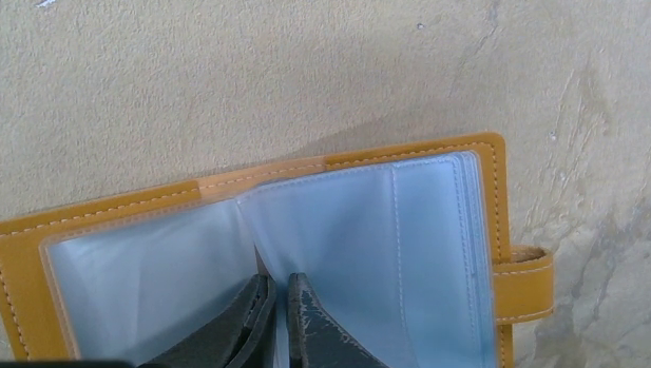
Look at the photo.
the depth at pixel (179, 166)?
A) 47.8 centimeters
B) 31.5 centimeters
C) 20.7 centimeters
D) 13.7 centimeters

D

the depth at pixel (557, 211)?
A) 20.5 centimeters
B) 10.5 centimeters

A

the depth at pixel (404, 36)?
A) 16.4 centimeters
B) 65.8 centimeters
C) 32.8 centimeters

A

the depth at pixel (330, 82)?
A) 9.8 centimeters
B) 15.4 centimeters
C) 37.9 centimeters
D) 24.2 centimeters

B

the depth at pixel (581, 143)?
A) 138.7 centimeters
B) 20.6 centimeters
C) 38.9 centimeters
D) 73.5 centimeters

B

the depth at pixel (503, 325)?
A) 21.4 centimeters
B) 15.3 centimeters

B

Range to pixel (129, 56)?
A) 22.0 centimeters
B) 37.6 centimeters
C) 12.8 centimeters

C

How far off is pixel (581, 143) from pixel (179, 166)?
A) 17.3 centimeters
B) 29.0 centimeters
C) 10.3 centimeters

A

